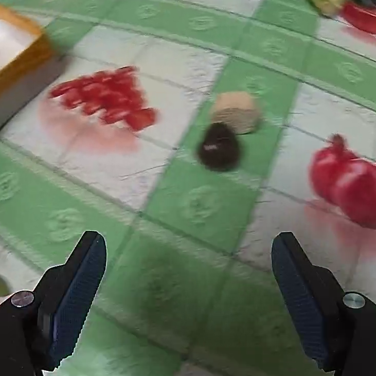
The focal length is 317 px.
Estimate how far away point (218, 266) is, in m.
0.160
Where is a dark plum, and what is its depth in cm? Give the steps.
Position in the image: (219, 147)
Edges: (210, 170), (231, 129)
Span in pixels = √((231 − 210)² + (170 − 129)²) = 46 px
Actual span ≈ 2.7 cm
Distance from the camera = focal length × actual span ÷ span in pixels = 317 × 2.7 ÷ 46 = 18.6 cm
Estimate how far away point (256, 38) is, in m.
0.251
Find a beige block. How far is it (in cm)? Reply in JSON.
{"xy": [236, 112], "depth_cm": 18.3}
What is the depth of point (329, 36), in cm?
25.3
